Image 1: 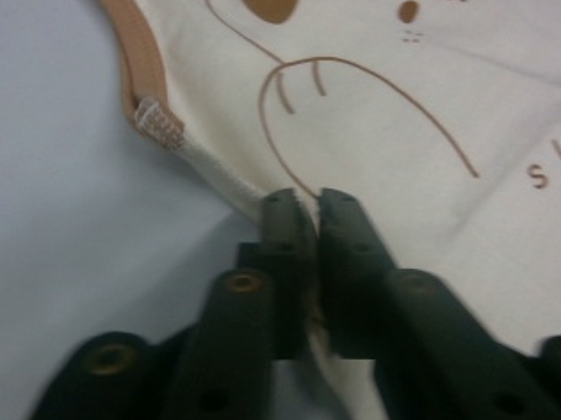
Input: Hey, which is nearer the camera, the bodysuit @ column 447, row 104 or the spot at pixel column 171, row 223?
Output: the spot at pixel column 171, row 223
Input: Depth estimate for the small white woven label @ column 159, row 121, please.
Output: 9.9cm
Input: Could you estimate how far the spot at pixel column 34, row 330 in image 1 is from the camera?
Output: 9.6cm
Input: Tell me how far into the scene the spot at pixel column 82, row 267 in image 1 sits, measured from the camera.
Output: 10.2cm
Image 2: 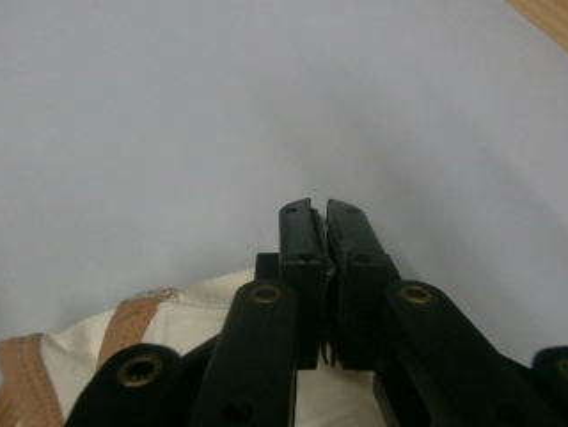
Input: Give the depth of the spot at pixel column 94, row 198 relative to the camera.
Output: 15.2cm
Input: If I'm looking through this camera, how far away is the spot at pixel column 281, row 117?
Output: 16.6cm
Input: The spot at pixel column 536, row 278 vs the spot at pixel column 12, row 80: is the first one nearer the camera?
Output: yes
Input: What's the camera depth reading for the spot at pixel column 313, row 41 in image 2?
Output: 18.4cm
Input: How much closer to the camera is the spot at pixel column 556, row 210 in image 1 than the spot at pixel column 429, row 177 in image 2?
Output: 3.5cm
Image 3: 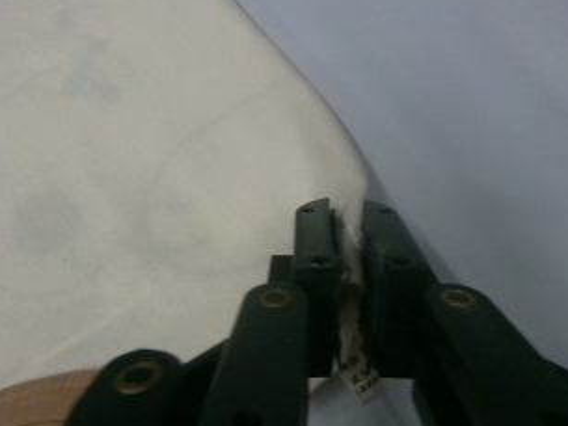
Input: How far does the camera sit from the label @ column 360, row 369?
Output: 8.1cm
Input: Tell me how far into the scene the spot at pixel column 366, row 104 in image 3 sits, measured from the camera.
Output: 12.6cm
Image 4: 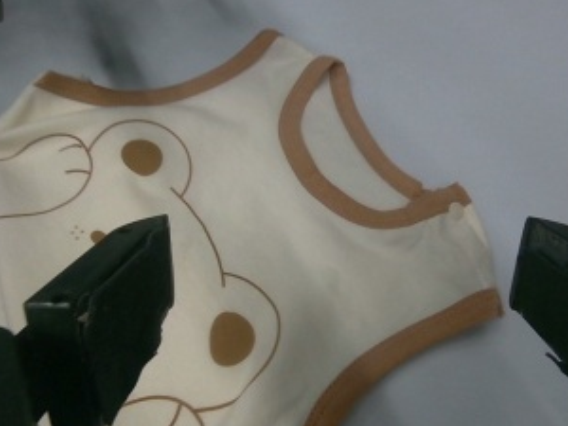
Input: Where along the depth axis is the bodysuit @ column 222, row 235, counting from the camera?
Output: 21.0cm
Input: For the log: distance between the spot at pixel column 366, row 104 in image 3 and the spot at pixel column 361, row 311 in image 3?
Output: 7.0cm
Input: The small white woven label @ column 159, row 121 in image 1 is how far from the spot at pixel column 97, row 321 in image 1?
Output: 5.4cm
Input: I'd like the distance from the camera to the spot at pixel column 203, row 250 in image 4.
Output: 20.5cm
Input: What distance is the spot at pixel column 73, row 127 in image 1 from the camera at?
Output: 11.6cm
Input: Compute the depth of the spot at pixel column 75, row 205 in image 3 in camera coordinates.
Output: 12.9cm
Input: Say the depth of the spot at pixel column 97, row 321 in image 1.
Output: 9.8cm
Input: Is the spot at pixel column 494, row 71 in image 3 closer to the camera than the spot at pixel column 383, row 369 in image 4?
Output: yes
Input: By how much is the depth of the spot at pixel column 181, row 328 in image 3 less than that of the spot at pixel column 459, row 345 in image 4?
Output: 8.4cm
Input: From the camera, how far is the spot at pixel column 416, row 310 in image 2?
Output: 6.8cm
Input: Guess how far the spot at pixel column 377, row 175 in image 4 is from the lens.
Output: 22.2cm
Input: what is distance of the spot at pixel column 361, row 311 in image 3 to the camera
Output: 8.3cm
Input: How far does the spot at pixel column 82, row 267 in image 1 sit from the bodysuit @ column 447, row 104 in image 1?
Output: 12.2cm
